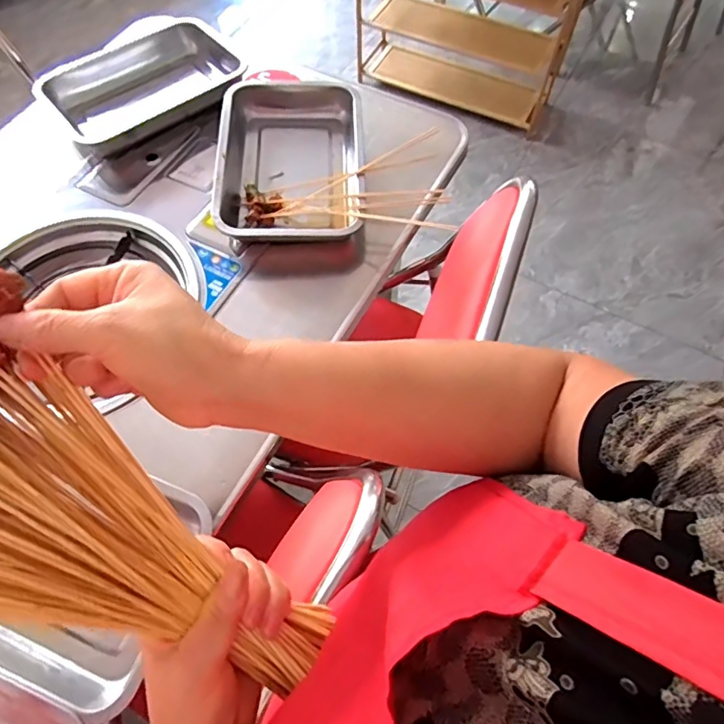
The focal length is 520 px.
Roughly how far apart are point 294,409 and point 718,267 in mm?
1636

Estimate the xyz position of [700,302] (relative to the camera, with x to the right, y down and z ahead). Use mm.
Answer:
(964, -169, 1471)

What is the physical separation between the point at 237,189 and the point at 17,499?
637 mm

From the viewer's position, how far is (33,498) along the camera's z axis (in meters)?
0.257

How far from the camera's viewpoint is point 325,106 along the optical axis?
2.814 feet

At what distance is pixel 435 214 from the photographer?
1692 millimetres

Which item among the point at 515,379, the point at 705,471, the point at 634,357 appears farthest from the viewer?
the point at 634,357

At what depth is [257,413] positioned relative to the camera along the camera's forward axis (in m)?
0.272

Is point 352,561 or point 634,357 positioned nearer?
point 352,561

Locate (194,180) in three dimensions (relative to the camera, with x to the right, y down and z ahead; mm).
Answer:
(-266, -289, 823)

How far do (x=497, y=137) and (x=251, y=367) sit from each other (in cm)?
190.1

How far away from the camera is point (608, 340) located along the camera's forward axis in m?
1.485

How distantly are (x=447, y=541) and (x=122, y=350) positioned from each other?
190mm

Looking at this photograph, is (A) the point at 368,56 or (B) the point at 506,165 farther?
(A) the point at 368,56

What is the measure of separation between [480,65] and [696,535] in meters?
2.076

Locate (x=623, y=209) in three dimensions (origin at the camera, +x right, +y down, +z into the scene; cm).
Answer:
(86.7, -50.6, 171.6)

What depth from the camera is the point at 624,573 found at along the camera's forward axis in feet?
0.643

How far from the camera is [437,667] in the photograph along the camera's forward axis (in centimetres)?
23.0

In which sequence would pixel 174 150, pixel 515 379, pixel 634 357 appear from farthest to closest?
pixel 634 357, pixel 174 150, pixel 515 379

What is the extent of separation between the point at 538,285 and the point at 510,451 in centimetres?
141.1

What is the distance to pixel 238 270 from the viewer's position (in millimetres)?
749

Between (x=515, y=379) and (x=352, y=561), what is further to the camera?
(x=352, y=561)

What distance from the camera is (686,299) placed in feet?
4.851
